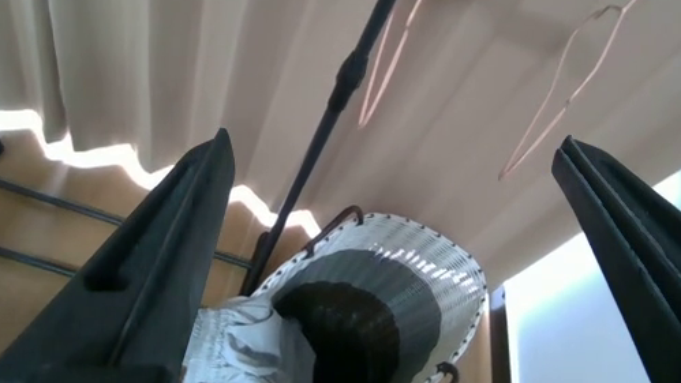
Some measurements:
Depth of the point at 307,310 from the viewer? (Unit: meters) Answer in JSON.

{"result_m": 1.12}

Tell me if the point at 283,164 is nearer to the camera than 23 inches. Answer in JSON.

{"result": false}

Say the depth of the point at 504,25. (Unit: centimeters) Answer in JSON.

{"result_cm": 84}

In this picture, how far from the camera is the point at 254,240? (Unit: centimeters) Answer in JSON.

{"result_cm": 125}

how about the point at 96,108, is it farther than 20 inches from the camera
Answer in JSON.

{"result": true}

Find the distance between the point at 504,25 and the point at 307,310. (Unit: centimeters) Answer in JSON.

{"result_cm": 79}

